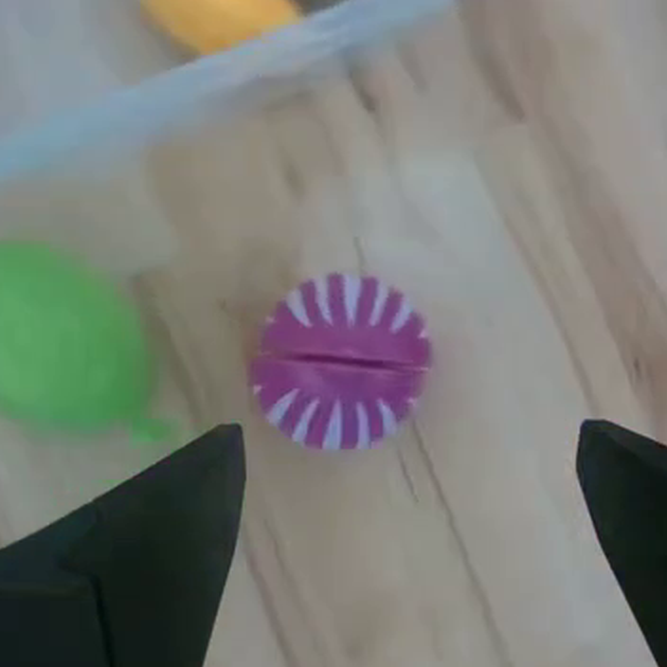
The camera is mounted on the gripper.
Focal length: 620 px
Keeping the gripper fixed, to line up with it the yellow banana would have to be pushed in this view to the right.
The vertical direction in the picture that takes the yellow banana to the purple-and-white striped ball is down.
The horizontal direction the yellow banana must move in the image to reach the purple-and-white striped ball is right.
